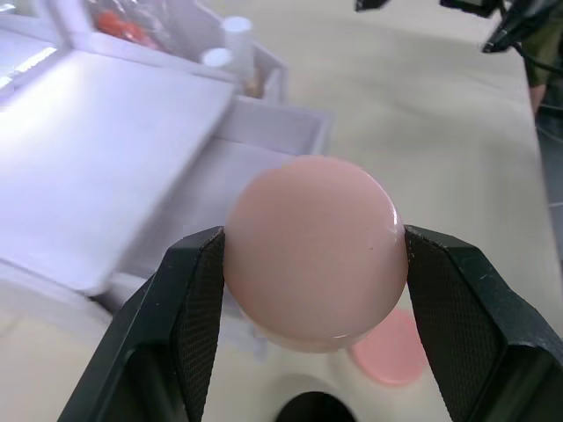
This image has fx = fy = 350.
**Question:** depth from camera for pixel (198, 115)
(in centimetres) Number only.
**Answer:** 20.9

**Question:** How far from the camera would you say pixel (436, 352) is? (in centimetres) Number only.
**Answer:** 8.0

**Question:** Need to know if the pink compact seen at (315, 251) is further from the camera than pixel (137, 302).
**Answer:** Yes

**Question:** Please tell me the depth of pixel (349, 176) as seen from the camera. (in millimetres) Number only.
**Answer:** 104

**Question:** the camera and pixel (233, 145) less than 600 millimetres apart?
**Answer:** Yes

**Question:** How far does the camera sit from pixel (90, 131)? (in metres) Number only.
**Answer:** 0.202

